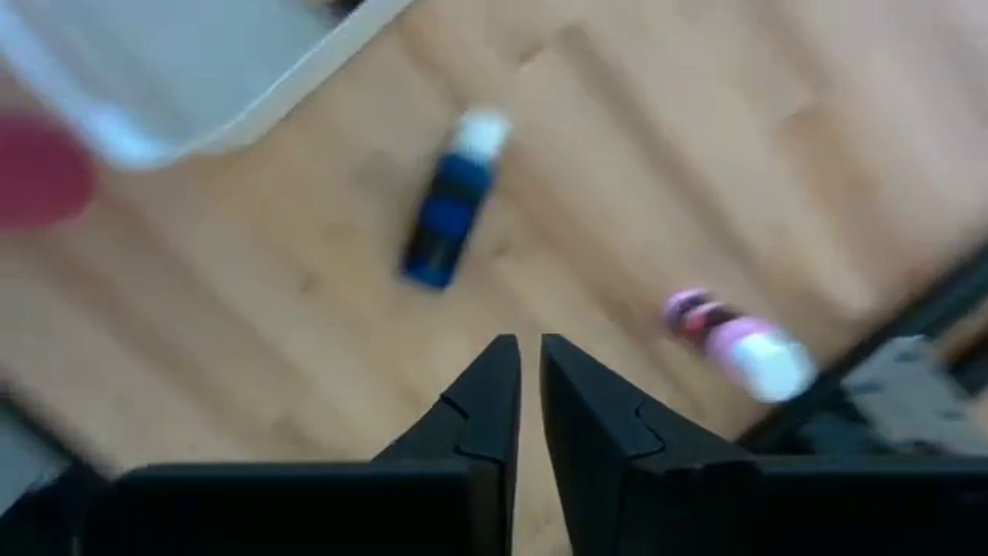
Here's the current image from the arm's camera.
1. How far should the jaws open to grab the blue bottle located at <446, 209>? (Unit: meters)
Maybe 0.030 meters.
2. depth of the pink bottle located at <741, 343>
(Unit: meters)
Around 0.240 meters.
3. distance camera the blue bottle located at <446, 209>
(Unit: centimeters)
27.2 centimeters.
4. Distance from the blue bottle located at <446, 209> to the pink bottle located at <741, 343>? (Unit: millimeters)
Just about 163 millimeters.
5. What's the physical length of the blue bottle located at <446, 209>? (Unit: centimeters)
Roughly 9.9 centimeters.
